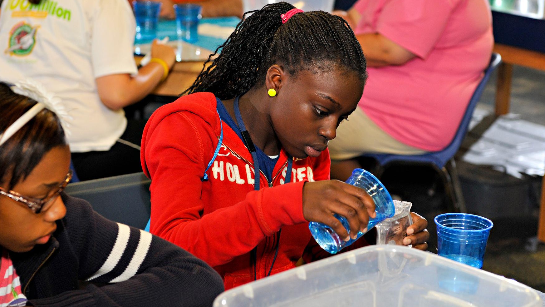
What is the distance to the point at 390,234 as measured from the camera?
1.20 metres

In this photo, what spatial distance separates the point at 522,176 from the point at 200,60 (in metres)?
2.08

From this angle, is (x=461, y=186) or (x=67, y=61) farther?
(x=461, y=186)

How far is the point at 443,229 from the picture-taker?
3.78ft

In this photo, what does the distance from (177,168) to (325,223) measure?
0.40 metres

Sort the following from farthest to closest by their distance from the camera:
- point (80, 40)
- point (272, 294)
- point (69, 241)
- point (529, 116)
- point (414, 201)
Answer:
point (529, 116)
point (414, 201)
point (80, 40)
point (69, 241)
point (272, 294)

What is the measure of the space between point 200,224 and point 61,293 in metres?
0.27

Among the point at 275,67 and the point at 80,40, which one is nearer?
the point at 275,67

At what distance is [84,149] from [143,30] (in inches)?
38.0

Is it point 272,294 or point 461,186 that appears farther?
point 461,186

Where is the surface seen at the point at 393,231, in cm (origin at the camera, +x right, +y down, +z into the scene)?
(23, 15, 120)

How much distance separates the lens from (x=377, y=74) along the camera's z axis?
8.75 feet

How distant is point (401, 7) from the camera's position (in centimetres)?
251

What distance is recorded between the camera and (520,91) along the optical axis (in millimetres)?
5931

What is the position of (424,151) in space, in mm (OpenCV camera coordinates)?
(637, -8, 2674)

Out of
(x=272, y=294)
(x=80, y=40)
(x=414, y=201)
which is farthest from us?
(x=414, y=201)

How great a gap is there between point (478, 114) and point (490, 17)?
2323 millimetres

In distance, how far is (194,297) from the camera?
1059 mm

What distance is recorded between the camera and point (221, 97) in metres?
1.51

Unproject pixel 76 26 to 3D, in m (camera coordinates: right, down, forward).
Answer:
(-0.68, -0.44, 2.22)

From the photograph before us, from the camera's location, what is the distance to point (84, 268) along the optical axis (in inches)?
46.4

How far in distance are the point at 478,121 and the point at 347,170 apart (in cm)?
237

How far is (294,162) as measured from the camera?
58.9 inches
